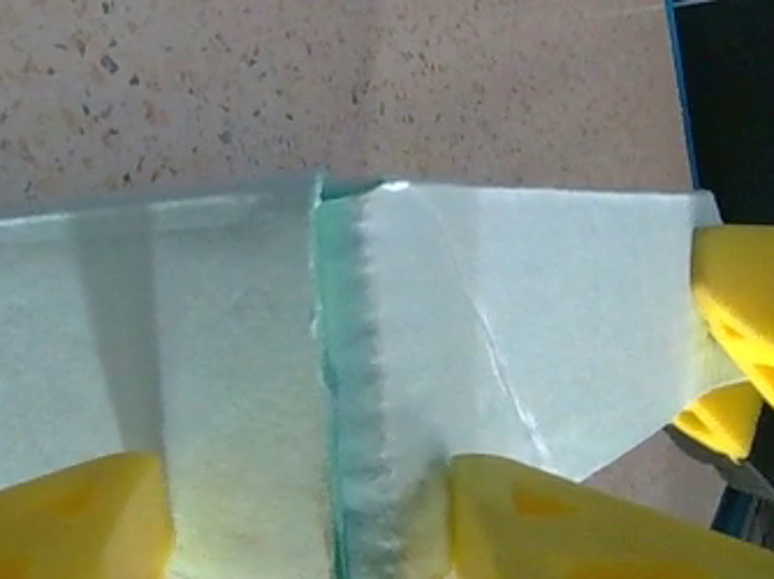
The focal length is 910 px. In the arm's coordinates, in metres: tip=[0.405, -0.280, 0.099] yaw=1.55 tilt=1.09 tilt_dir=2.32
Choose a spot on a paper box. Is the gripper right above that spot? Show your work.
Paper box: pixel (216, 380)
Spot straight below the gripper: (297, 501)
Error right in the image ≈ -0.007 m
Error up in the image ≈ 0.013 m
Image right, in the arm's axes = (cos(yaw), sin(yaw)) = (cos(1.55), sin(1.55)) = (0.021, 1.000)
Image up, in the arm's axes = (-sin(yaw), cos(yaw)) = (-1.000, 0.021)
Move = error right · image right + error up · image up = -0.007 · (0.021, 1.000) + 0.013 · (-1.000, 0.021) = (-0.013, -0.007) m
Target = tip + move = (0.405, -0.280) + (-0.013, -0.007) = (0.392, -0.287) m
Length of the move = √((-0.013)² + (-0.007)²) = 0.015 m
Lined up (within 0.02 m)? 0.015 < 0.02, so yes
